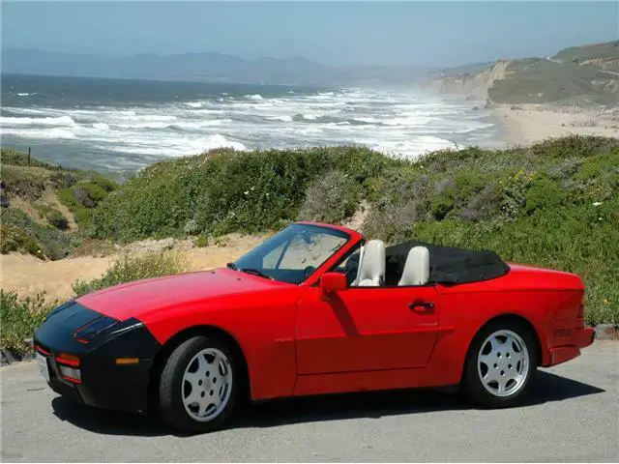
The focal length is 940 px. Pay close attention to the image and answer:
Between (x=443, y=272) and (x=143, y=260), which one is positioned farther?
(x=143, y=260)

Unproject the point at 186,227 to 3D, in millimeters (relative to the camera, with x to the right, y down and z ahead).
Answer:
(-2822, -100, 21547)

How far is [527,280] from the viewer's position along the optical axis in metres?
7.47

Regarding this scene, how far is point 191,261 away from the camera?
1588 cm

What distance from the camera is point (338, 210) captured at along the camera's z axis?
68.0 feet

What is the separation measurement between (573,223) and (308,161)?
340 inches

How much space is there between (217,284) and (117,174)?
152 ft

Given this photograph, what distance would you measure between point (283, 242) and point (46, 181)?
35567mm

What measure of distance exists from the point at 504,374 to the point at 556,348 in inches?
20.2

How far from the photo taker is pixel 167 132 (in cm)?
7688

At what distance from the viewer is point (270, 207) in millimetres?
21375

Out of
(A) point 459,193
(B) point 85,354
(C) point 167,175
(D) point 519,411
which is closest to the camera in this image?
(B) point 85,354

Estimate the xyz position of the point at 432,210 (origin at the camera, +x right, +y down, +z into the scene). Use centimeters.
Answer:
(236, -42, 1805)

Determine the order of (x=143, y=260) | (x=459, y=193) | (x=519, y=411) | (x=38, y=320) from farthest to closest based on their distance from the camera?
(x=459, y=193)
(x=143, y=260)
(x=38, y=320)
(x=519, y=411)

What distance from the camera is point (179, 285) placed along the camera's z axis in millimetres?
6824

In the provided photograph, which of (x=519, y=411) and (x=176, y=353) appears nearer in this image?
(x=176, y=353)

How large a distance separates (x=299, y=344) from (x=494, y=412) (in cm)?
175

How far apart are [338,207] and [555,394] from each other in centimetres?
1319

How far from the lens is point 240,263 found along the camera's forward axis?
7473 mm

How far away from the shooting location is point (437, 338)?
698 cm

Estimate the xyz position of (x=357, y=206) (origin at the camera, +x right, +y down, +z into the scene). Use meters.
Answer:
(1.07, -0.57, 20.97)

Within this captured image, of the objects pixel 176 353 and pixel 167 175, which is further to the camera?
pixel 167 175

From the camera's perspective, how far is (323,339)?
21.5 ft
